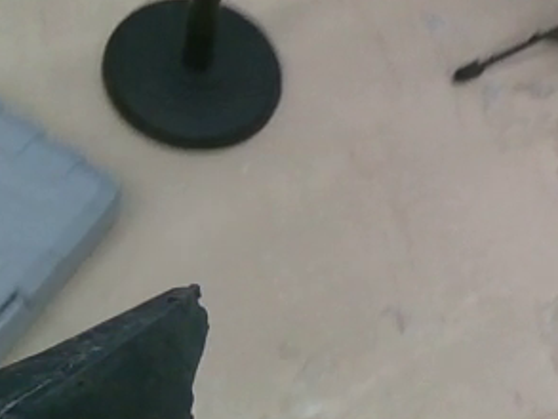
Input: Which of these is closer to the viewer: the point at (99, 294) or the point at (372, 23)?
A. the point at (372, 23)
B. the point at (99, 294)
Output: B
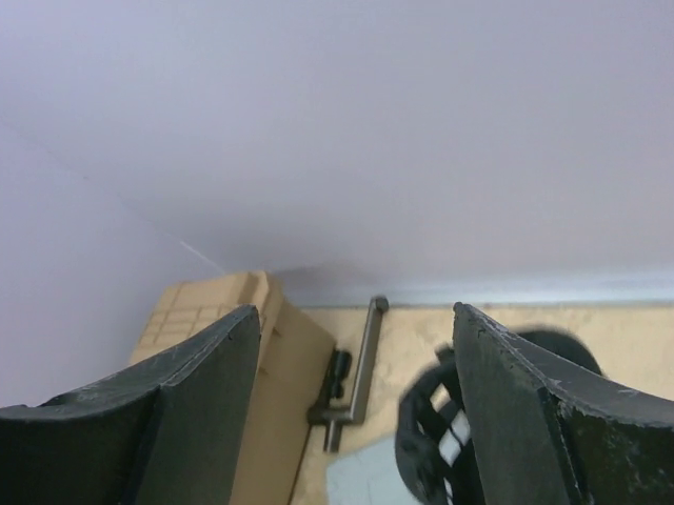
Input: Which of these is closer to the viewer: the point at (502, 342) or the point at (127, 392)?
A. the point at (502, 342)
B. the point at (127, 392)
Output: B
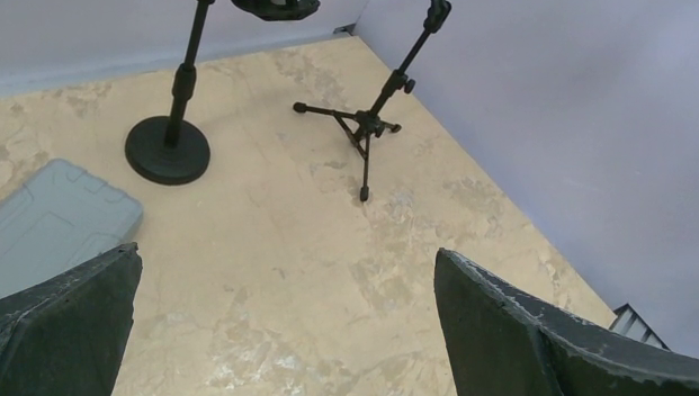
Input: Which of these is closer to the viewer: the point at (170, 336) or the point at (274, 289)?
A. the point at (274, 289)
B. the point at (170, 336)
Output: B
